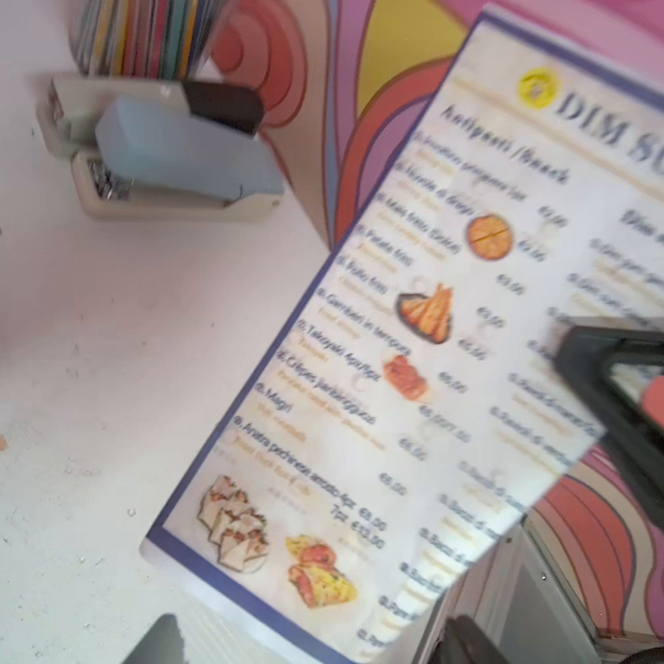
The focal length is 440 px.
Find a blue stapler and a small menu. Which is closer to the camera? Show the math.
Blue stapler: at (168, 164), depth ≈ 27.8 cm
Small menu: at (574, 197), depth ≈ 15.0 cm
Comparison: 15.0 < 27.8
Closer to the camera: small menu
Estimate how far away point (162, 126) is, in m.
0.271
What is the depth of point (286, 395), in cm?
16.2
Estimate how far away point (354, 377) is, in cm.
16.1
